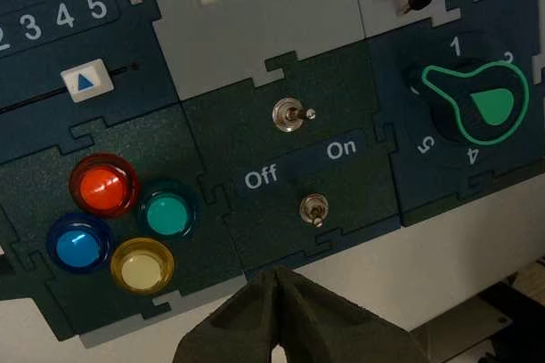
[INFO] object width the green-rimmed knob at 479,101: 49 mm
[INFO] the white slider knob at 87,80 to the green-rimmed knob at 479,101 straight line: 188 mm
